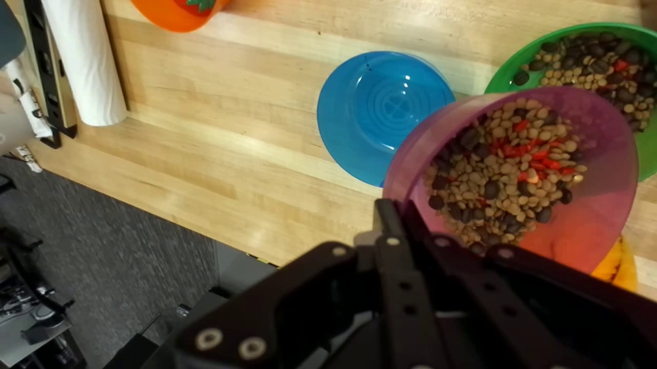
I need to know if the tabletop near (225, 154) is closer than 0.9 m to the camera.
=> Yes
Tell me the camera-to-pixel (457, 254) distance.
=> 0.120 m
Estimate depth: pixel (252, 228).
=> 0.520 m
